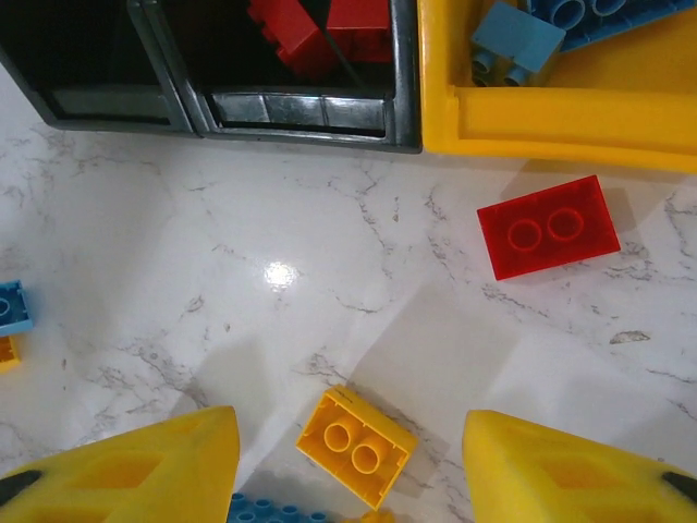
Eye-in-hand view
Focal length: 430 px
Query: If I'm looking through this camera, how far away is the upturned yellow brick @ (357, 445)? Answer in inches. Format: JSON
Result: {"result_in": 7.8}
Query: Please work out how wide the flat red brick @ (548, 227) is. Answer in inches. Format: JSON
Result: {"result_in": 1.2}
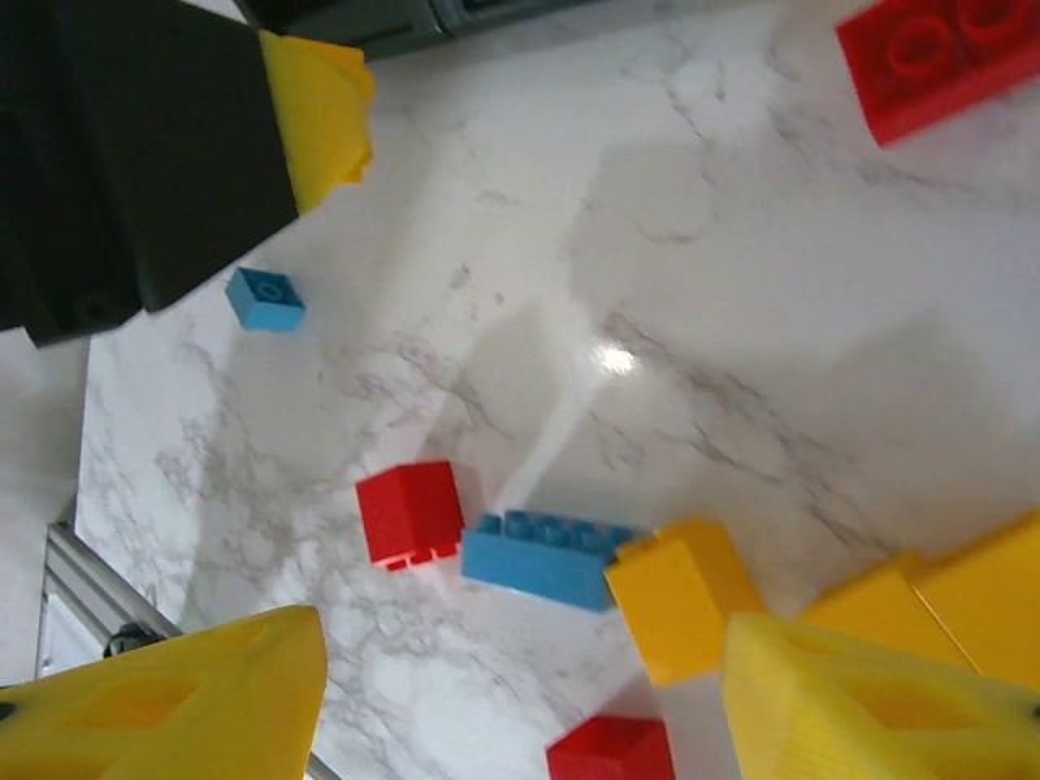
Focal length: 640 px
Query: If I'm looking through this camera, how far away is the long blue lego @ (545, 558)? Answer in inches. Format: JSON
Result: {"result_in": 8.8}
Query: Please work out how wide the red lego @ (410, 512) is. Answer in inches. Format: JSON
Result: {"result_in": 1.7}
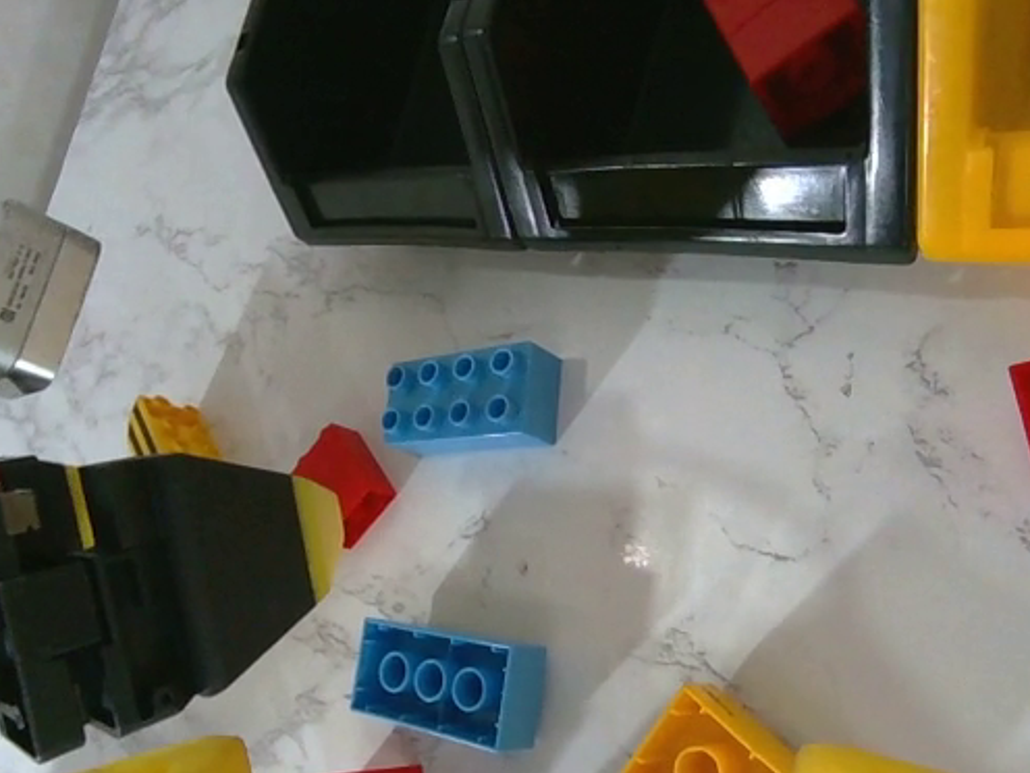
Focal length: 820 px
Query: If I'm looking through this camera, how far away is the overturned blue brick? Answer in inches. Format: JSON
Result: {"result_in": 10.1}
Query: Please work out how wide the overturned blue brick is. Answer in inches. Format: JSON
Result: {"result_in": 1.2}
